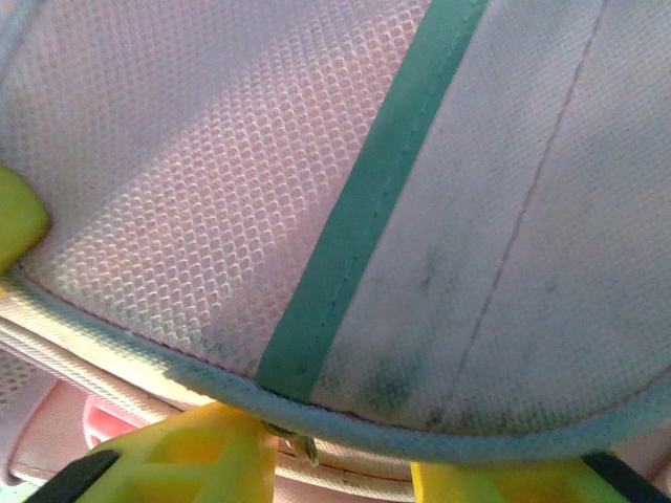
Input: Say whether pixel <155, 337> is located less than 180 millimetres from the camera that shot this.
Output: yes
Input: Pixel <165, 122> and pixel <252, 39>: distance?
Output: About 25 millimetres.
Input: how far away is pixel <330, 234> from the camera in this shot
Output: Roughly 74 millimetres from the viewpoint.
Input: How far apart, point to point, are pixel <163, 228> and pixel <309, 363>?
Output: My estimate is 39 millimetres.
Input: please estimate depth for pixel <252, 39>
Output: Approximately 86 millimetres.
